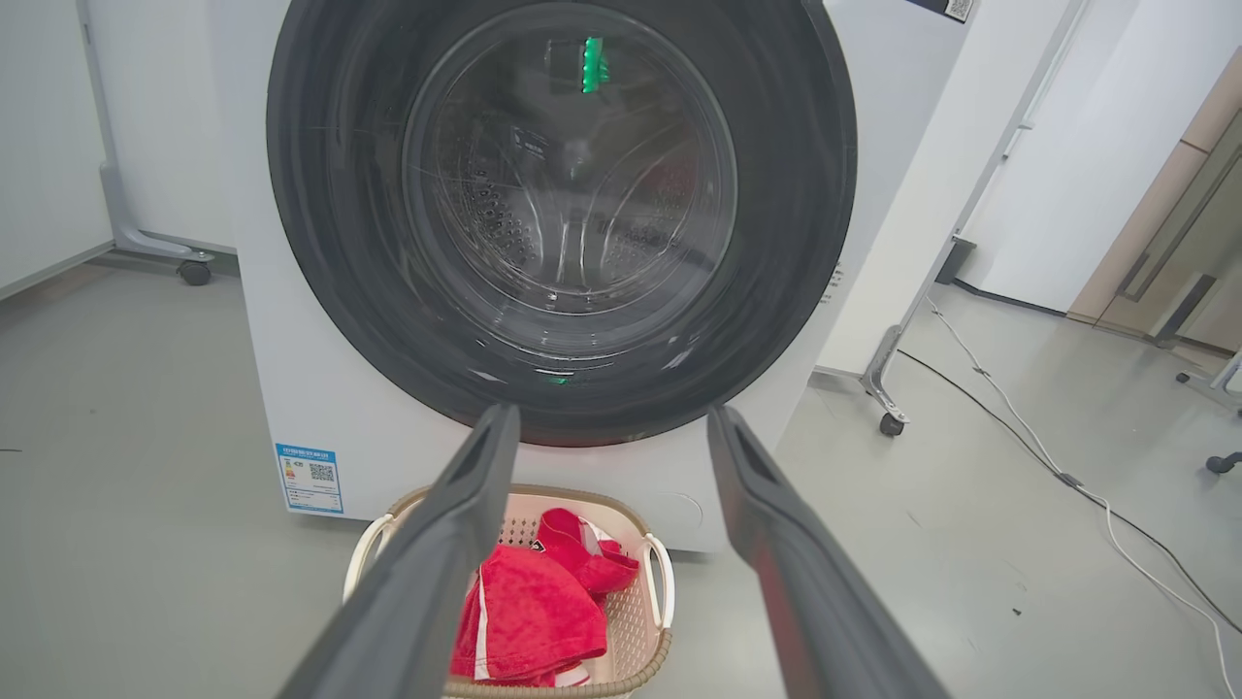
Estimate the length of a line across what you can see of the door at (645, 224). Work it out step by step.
Physical size ≈ 40.5 cm
Edges: (282, 224), (848, 224)
Size in the image = 848 − 282 = 566 px
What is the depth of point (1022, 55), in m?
0.73
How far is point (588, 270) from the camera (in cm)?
42.5
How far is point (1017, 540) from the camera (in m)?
0.74
